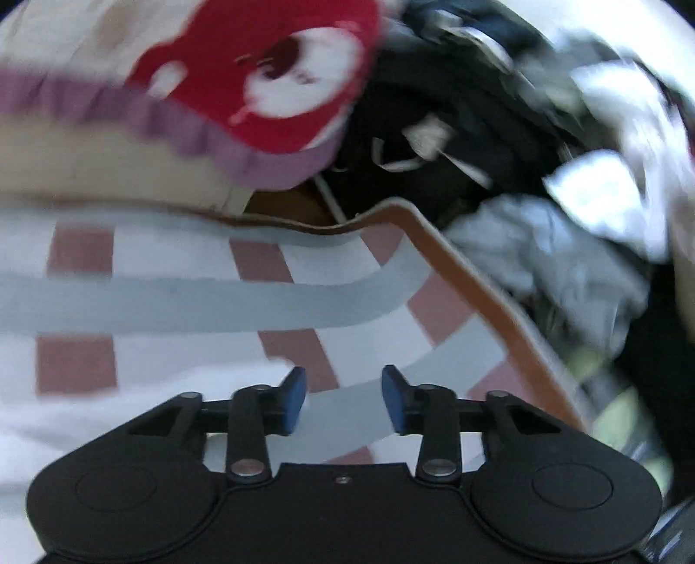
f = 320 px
Which is the far one, the spot at pixel 91,283 or the spot at pixel 401,267? Reply in plain English.

Ranking the spot at pixel 91,283 and the spot at pixel 401,267 by depth, the farther comes out as the spot at pixel 401,267.

Given the spot at pixel 626,257 and the spot at pixel 370,347, return the one farther from the camera. Reply in plain English.

Between the spot at pixel 626,257 and the spot at pixel 370,347, the one lying at greater depth is the spot at pixel 370,347.

Depth estimate for the spot at pixel 554,407, please. Use centimetres. A rough figure will do. Reply in plain English.

In camera coordinates, the spot at pixel 554,407 has a depth of 23cm.

I'm checking: the spot at pixel 445,263 further than 67cm from the camera?

no

